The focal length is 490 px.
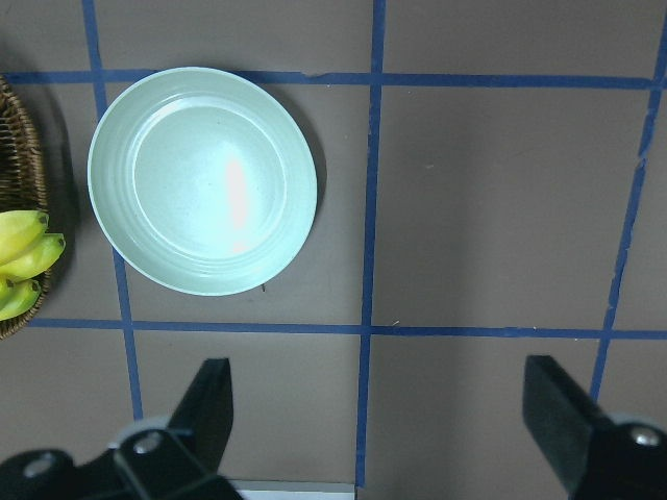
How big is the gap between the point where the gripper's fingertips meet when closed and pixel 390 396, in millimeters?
367

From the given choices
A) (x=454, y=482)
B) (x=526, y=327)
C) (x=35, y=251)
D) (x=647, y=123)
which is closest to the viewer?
(x=35, y=251)

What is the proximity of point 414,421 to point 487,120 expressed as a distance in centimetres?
31.2

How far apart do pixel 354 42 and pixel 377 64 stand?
26 mm

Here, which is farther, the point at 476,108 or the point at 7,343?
the point at 7,343

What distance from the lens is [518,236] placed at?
451 mm

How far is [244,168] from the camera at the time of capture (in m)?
0.430

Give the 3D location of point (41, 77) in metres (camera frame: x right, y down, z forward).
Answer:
(-0.257, -0.146, 0.414)

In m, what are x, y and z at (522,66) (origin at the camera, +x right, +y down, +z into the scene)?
(0.151, -0.152, 0.406)

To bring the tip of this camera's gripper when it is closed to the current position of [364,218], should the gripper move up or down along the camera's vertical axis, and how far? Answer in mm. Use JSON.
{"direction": "up", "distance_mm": 67}

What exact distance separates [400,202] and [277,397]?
0.240 m

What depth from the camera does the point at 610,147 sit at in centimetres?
42.5

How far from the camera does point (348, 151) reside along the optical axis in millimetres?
429

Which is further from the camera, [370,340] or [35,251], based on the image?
[370,340]

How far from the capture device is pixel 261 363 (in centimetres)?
49.6

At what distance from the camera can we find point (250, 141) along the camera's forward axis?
0.422 m

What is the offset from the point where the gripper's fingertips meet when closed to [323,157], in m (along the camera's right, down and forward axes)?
(-0.028, -0.119, 0.272)

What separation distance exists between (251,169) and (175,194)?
7.3cm

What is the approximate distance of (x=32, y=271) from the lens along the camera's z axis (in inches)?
15.43

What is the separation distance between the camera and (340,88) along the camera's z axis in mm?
413

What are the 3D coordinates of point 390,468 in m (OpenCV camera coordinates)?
(0.053, 0.241, 0.534)

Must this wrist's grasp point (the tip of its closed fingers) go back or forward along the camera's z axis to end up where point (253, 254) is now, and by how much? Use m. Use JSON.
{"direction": "forward", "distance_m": 0.289}

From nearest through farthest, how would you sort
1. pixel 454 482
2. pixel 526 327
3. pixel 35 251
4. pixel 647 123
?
pixel 35 251, pixel 647 123, pixel 526 327, pixel 454 482

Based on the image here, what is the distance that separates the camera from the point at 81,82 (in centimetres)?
41.5

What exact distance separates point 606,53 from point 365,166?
0.219m

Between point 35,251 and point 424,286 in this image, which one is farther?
point 424,286

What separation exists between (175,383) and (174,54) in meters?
0.320
